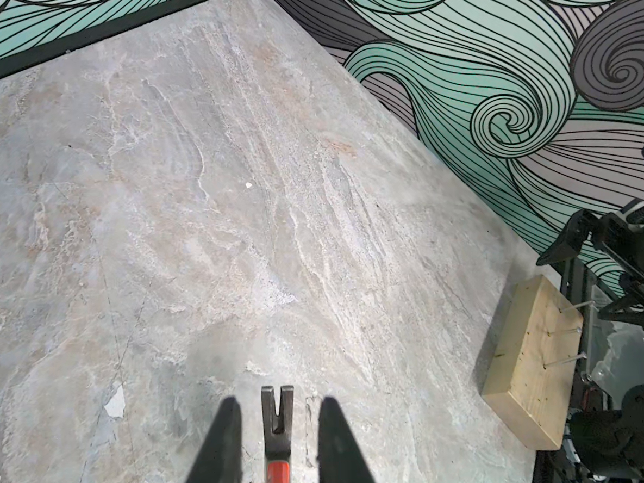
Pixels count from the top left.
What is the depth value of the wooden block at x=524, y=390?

42.3 centimetres

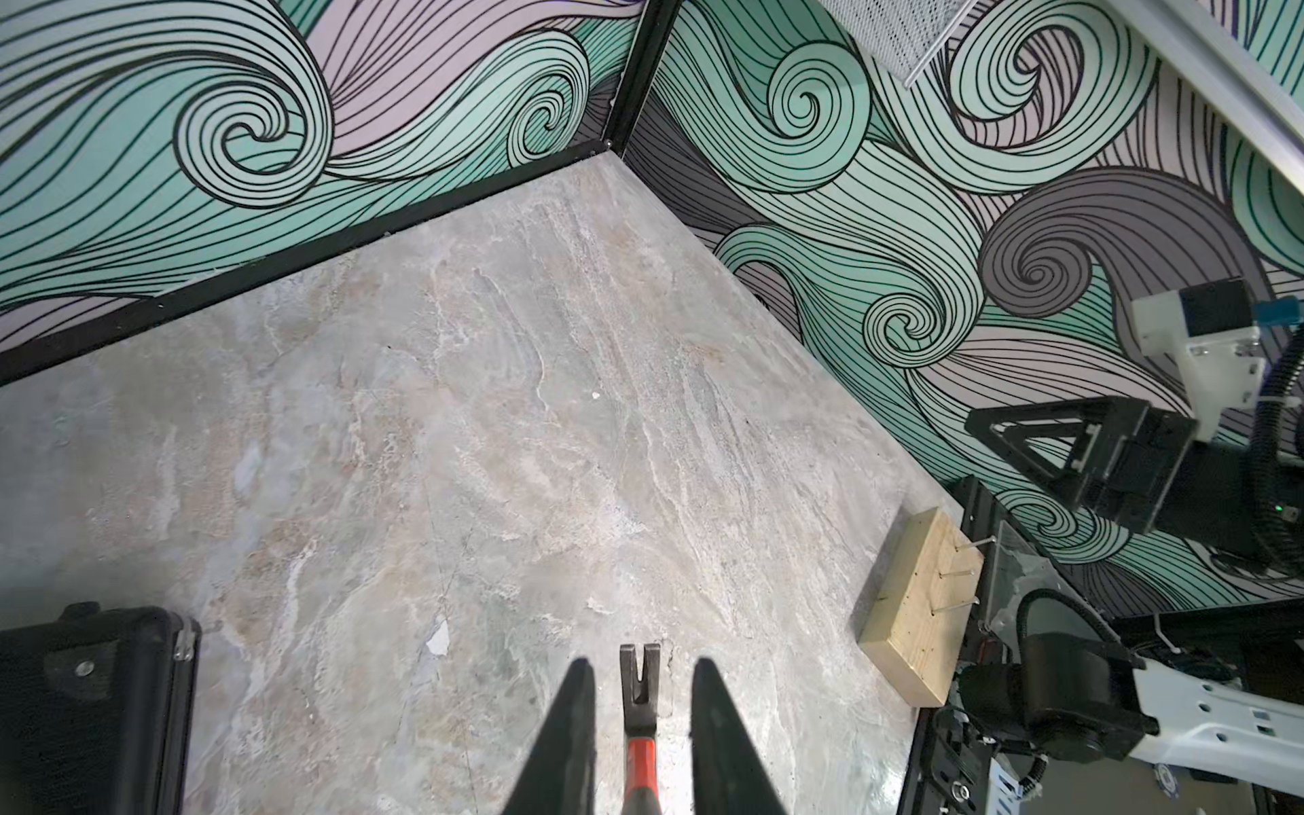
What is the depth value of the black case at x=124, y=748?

21.7 centimetres

